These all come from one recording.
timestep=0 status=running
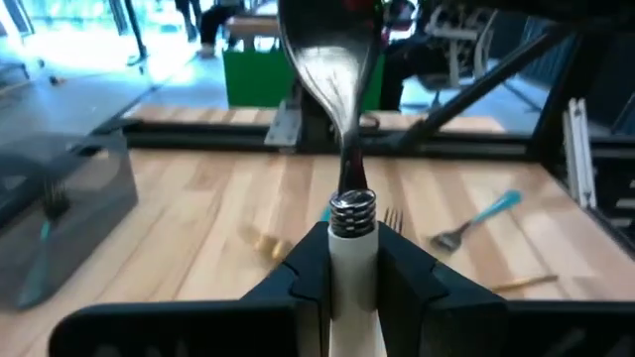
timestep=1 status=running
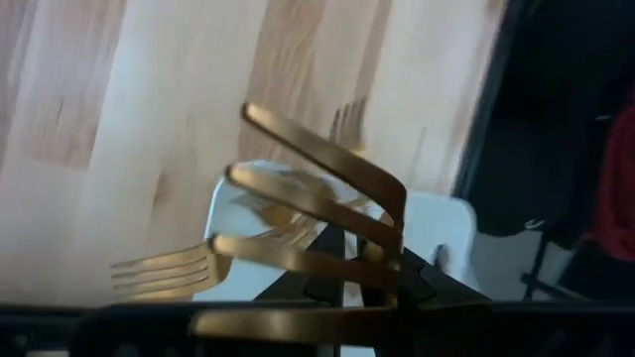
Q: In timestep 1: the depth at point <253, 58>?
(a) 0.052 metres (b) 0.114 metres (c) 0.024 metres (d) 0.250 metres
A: d
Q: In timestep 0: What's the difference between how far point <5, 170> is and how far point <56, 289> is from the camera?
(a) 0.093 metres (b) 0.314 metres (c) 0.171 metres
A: a
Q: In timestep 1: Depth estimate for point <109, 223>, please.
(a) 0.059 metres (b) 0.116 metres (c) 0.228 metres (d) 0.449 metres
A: c
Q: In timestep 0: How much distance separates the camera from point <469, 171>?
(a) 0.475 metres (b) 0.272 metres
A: a
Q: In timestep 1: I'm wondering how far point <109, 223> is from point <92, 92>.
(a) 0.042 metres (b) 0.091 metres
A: b
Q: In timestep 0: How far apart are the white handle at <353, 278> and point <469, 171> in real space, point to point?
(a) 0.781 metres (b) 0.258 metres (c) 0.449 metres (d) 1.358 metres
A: c
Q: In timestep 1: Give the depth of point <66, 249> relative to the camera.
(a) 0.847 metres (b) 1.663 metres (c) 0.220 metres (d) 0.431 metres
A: c
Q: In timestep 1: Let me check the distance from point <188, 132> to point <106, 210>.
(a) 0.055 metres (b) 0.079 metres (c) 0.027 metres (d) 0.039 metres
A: b
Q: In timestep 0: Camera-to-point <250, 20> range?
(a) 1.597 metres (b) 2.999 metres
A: a
